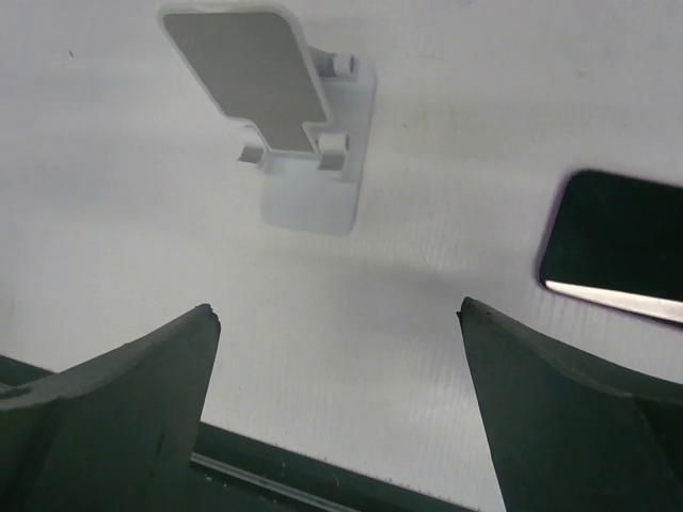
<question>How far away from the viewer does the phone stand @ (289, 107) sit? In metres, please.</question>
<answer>The depth is 0.204 m.</answer>
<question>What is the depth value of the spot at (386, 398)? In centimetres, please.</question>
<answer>About 26.4 cm from the camera.</answer>
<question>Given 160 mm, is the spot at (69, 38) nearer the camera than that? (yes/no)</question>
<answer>No</answer>
